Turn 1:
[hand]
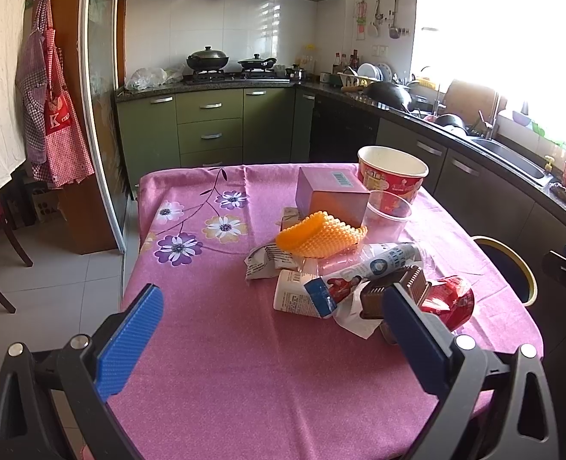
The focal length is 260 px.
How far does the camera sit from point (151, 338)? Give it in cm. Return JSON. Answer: {"value_cm": 24.7}
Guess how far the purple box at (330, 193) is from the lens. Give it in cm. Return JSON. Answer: {"value_cm": 30.1}
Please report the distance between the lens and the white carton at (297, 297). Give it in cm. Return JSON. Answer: {"value_cm": 27.4}
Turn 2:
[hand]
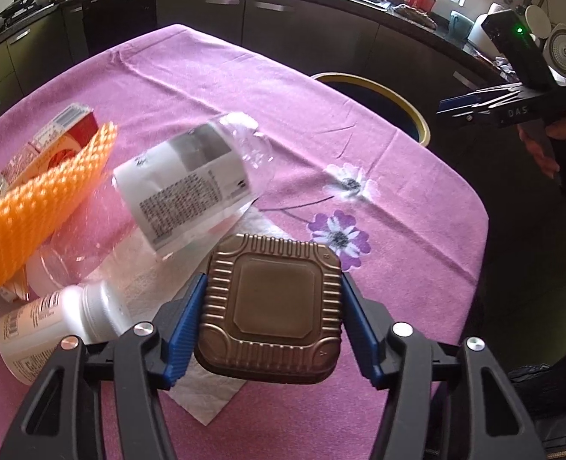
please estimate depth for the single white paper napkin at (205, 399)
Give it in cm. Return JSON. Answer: {"value_cm": 12.1}
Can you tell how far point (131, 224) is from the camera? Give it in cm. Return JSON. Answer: {"value_cm": 16.8}
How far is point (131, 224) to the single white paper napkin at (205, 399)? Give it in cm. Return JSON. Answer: {"value_cm": 12.8}
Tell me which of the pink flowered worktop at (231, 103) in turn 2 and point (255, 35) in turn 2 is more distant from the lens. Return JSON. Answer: {"value": "point (255, 35) in turn 2"}
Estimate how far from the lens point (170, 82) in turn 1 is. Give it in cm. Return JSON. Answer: {"value_cm": 166.1}
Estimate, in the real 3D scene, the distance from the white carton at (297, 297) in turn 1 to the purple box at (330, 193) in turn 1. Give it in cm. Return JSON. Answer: {"value_cm": 12.3}
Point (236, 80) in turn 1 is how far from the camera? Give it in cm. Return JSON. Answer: {"value_cm": 160.2}
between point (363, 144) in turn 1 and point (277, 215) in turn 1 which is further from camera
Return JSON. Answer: {"value": "point (363, 144) in turn 1"}
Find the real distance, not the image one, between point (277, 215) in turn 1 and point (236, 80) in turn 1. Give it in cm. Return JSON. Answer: {"value_cm": 155.4}
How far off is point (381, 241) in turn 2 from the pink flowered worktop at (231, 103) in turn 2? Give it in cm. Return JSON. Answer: {"value_cm": 20.5}
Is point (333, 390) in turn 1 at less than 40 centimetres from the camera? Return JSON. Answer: {"value": true}
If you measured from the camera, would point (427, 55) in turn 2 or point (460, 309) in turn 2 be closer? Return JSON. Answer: {"value": "point (460, 309) in turn 2"}
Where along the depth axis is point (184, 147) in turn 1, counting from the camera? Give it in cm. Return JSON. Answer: {"value_cm": 169.4}
